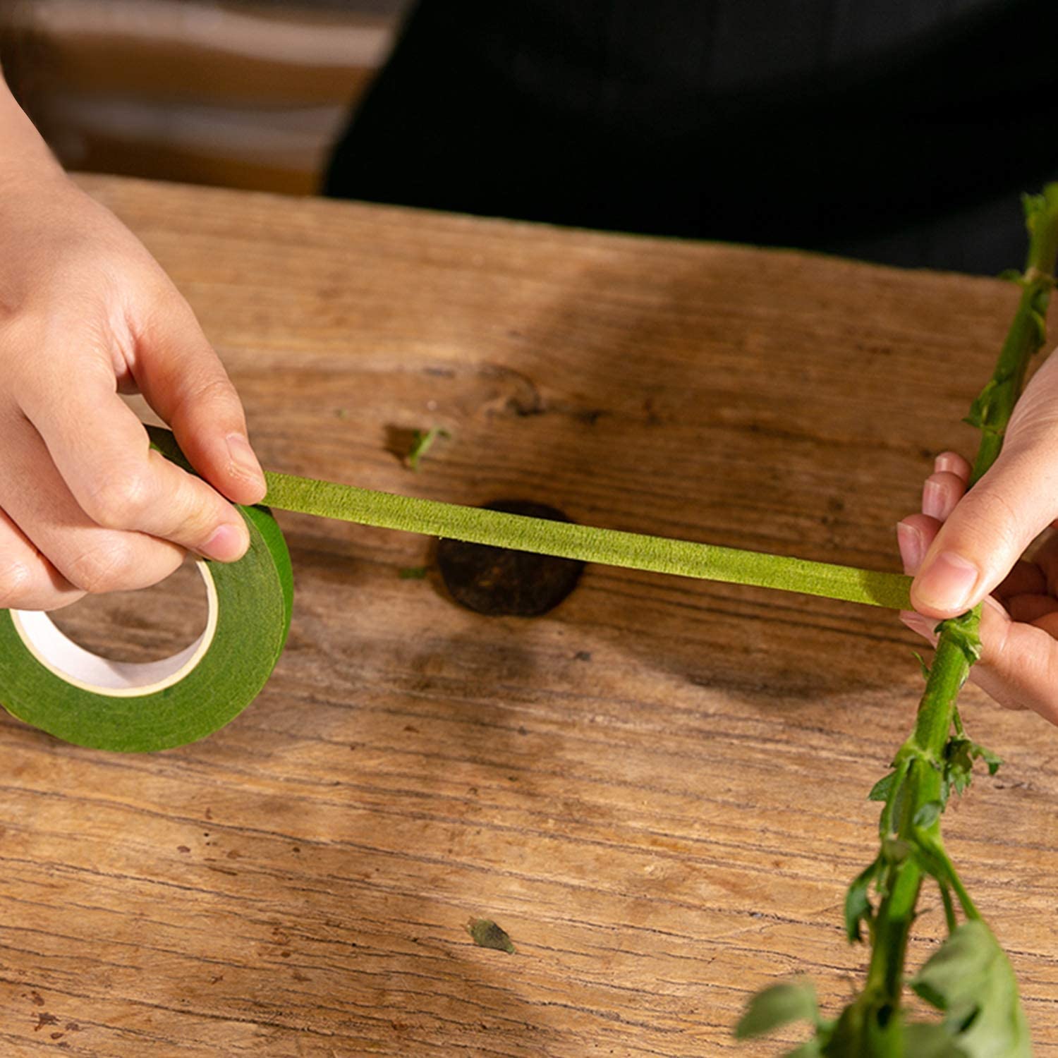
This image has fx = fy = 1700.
Can you estimate how far the green leaf located at (859, 903) is from the strip of green tape located at (587, 541)? (in millimetres)
=> 143 mm
Hey, which is nearer the camera, the green leaf located at (859, 903) or the strip of green tape located at (587, 541)?
=> the green leaf
I want to know how far point (303, 841) is from the camera. (in millimetres)
=> 544 mm
Could you estimate how far the white paper core of tape roll is from the camera? (in millimetres)
=> 571 mm
Depth estimate for point (418, 666), please. (in millimetres)
=> 589 mm
Give me the difference in range between point (891, 464) and point (403, 858), the first being farther. (in millimetres)
=> 105 mm
